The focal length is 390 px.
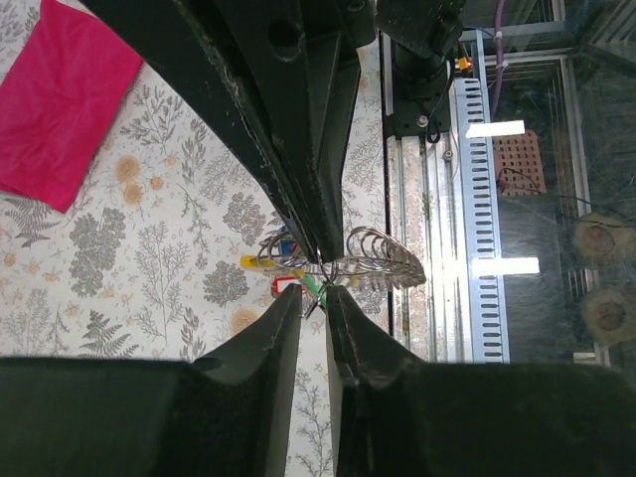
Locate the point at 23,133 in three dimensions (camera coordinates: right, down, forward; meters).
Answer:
(-0.440, -0.163, 0.565)

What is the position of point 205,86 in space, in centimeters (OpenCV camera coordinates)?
(-3.1, -4.2, 10.3)

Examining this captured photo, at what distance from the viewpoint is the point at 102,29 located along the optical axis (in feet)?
1.929

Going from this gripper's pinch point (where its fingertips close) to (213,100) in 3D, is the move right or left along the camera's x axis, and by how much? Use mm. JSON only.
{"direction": "left", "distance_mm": 26}

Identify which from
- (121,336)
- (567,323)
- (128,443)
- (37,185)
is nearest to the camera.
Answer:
(128,443)

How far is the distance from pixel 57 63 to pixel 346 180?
1.611ft

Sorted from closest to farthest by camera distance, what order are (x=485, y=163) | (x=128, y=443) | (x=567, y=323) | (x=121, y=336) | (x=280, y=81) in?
(x=128, y=443) < (x=280, y=81) < (x=567, y=323) < (x=485, y=163) < (x=121, y=336)

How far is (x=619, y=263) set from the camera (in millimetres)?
437

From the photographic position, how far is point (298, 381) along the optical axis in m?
0.469

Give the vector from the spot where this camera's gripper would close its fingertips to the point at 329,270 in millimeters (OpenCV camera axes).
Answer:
(7, -8, 9)

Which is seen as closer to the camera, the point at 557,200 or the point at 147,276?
the point at 557,200

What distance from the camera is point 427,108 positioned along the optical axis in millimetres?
489

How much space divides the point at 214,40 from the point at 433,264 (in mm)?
414

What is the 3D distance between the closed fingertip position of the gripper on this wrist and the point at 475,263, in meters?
0.363

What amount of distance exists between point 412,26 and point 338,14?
318mm

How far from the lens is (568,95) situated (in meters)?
0.478

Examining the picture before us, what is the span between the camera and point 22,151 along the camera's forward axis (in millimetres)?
557

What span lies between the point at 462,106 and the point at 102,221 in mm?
517

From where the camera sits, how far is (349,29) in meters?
0.136

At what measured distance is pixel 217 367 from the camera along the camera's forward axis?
0.070m

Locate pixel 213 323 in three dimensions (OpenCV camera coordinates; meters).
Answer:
(-0.138, 0.103, 0.498)

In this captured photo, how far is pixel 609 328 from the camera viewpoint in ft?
1.400

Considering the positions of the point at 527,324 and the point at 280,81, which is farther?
the point at 527,324

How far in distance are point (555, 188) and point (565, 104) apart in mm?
110

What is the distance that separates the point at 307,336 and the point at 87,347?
0.304m

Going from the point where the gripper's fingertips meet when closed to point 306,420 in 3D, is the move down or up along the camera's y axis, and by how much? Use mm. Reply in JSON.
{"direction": "down", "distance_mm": 193}
